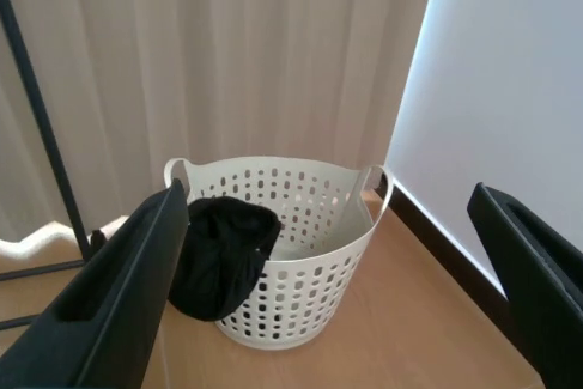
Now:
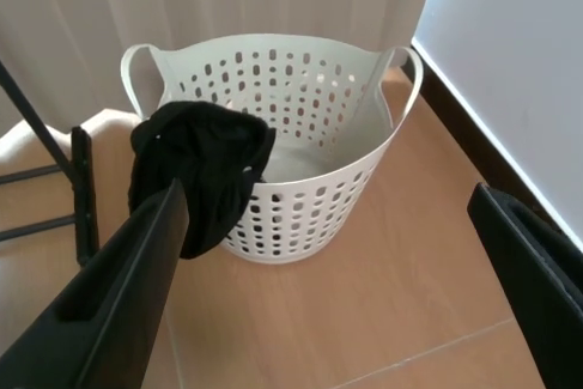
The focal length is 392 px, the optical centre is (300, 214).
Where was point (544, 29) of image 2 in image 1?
[482, 157]
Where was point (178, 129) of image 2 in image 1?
[206, 218]
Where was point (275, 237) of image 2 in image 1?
[277, 318]
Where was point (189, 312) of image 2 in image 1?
out of view
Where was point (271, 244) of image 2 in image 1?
[272, 326]
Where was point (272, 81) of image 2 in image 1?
[272, 194]
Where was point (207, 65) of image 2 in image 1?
[223, 178]
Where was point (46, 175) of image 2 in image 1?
[69, 269]
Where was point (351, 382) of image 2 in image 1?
out of view
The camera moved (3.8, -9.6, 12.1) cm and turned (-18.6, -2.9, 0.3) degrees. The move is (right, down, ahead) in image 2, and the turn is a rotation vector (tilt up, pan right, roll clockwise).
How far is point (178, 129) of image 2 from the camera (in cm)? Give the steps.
In image 1: (206, 218)
Lens distortion: small
Without the rotation = (206, 218) rotated by (18.6, 2.9, -0.3) degrees = (222, 88)
Shift in x = 222 - 178 = 44 px
Pixels from centre = 222 - 300 = -78 px
Depth = (focal length · move right - pixels from centre · move ahead) / shift = (392 · 3.8 - (-78) · 12.1) / 44 = (1489.6 - (-943.8)) / 44 = 2433.4 / 44 = 55.3 cm
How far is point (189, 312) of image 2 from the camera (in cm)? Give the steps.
In image 1: out of view, so can't triangulate
Estimated depth ≈ 78.0 cm
